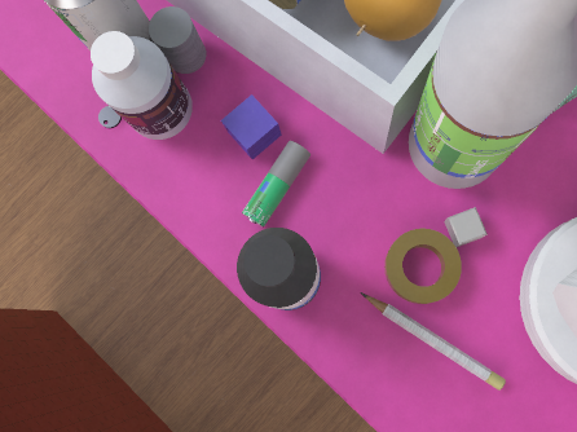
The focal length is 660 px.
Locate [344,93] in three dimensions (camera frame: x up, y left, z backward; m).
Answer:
(0.087, -0.040, -0.462)

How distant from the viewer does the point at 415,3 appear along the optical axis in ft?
1.575

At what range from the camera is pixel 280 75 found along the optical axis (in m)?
0.536

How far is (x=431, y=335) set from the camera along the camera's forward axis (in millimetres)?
498

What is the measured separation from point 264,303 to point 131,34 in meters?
0.231

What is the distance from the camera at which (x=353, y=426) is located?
1.330 meters

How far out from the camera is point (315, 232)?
0.527m

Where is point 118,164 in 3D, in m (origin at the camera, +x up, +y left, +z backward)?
(0.043, 0.142, -0.550)

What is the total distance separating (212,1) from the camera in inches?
19.00

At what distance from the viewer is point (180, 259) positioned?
1.414 meters

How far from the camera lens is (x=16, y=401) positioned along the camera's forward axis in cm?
94.9

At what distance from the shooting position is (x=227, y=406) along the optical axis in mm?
1357

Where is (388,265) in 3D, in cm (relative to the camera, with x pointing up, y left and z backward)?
(-3.8, -7.6, -49.9)
